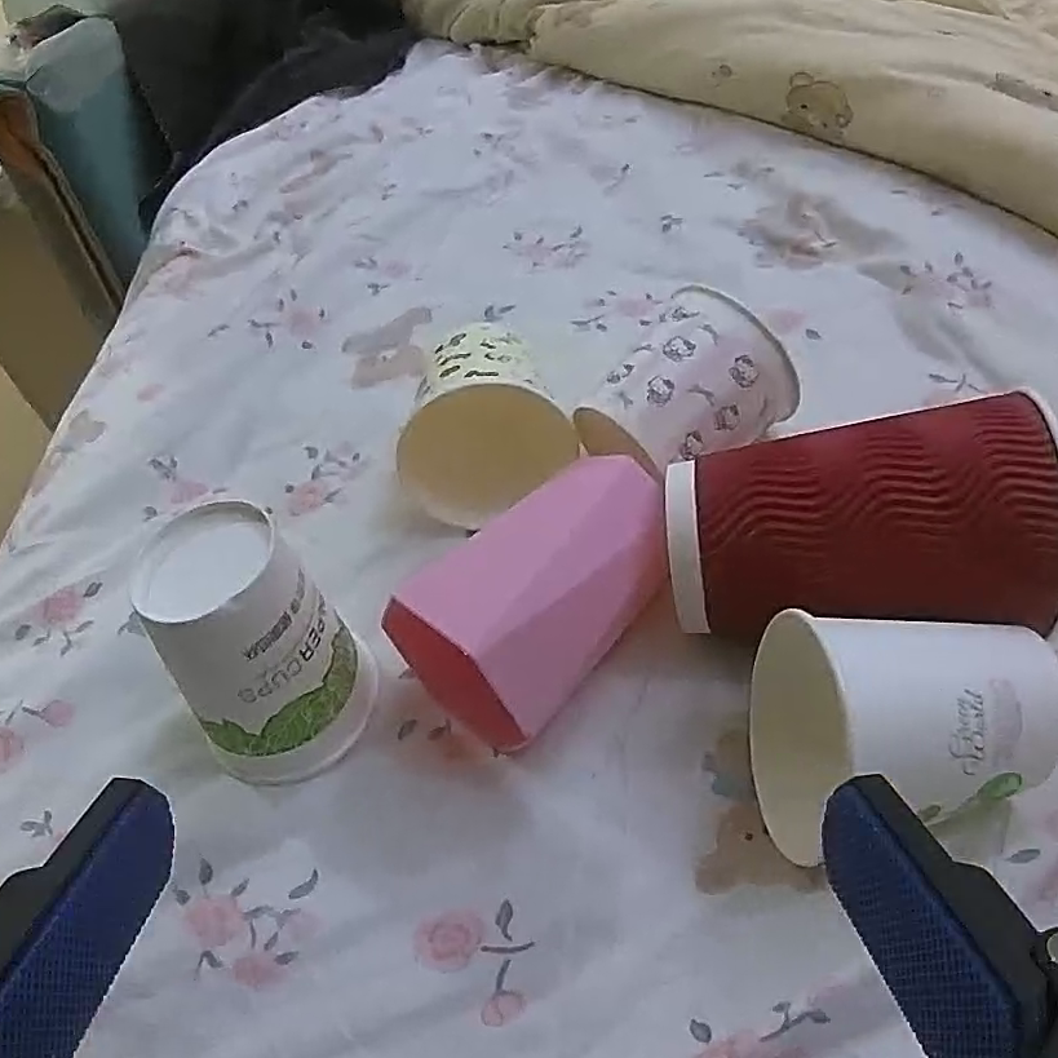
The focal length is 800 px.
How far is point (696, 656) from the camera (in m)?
0.269
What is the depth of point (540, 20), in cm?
66.9
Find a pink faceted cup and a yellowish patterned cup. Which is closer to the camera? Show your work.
Pink faceted cup: at (530, 592), depth ≈ 23.9 cm
Yellowish patterned cup: at (485, 424), depth ≈ 29.8 cm
Compare the depths: 23.9 < 29.8
Closer to the camera: pink faceted cup
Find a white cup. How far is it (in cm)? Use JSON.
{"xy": [911, 721], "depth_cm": 17.3}
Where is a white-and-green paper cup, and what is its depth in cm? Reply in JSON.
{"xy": [259, 643], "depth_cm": 23.4}
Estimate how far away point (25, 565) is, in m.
0.350
